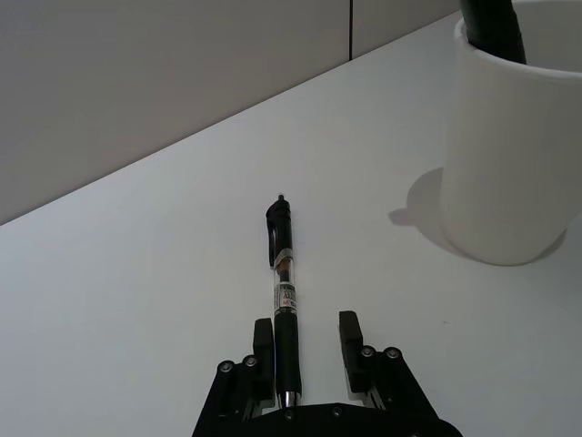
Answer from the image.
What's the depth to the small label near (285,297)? Roughly 20.0 cm from the viewpoint.
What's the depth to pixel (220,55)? Roughly 31.7 cm from the viewpoint.
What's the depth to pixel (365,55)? Roughly 42.4 cm from the viewpoint.
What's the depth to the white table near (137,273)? Roughly 22.8 cm from the viewpoint.
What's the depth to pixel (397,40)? Roughly 45.3 cm from the viewpoint.
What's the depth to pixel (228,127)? Roughly 32.8 cm from the viewpoint.
